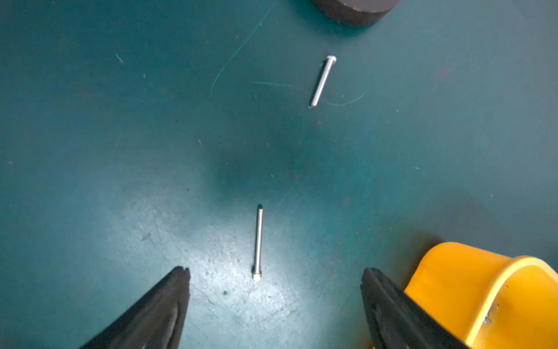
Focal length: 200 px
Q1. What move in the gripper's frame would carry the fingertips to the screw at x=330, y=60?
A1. Right by 47 mm, then up by 91 mm, then forward by 131 mm.

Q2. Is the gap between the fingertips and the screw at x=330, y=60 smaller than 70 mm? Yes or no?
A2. No.

